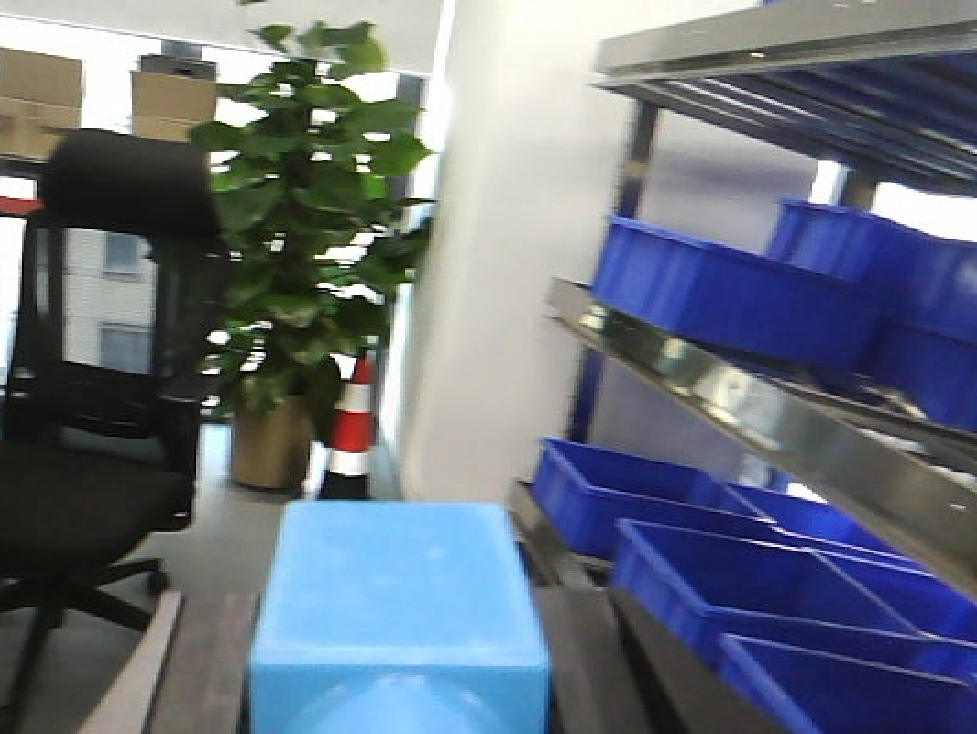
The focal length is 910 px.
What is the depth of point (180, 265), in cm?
193.1
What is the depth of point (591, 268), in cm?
217.2
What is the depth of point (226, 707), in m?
0.088
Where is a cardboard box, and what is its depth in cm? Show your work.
Location: (37, 87)
Endpoints: (31, 156), (40, 54)
Apparent size = √((40 - 31)² + (156 - 54)²) = 102 px
Physical size ≈ 26.6 cm
Distance from the camera = focal length × physical size / apparent size = 910 × 26.6 / 102 = 237.3 cm
